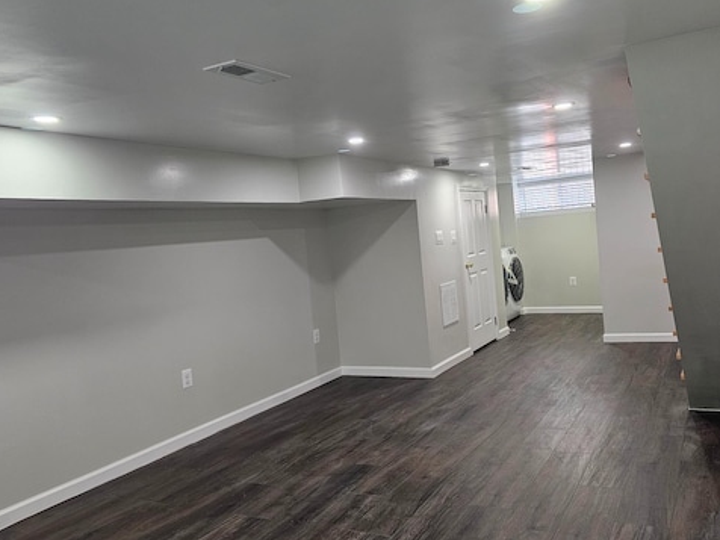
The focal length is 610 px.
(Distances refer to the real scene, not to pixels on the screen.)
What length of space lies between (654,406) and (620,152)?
266 centimetres

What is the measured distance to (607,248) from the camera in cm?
644

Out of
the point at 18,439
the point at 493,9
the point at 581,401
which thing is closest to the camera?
the point at 493,9

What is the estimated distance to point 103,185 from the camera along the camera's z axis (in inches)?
136

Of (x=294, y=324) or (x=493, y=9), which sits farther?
(x=294, y=324)

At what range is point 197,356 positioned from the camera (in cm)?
461

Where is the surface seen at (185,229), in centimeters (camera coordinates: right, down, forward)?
(-127, -30, 458)

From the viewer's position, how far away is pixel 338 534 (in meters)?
2.94

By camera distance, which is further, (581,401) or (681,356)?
(581,401)

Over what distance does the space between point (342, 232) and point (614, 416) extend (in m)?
3.02

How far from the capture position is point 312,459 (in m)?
3.97

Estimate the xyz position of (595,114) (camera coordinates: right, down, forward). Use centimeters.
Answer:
(142, -94, 357)

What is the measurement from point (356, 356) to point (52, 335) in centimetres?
306

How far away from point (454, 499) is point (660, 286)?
421 centimetres

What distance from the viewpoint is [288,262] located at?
555 centimetres

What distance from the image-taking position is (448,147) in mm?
4694

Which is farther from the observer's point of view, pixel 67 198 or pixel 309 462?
pixel 309 462

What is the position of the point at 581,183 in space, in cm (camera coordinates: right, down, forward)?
(320, -124, 857)

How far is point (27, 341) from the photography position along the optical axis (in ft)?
11.7

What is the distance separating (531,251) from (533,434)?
5.36m

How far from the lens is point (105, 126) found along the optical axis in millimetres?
3162

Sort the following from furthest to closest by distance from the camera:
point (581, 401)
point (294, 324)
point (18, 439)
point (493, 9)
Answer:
point (294, 324)
point (581, 401)
point (18, 439)
point (493, 9)

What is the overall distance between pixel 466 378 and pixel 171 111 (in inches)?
148
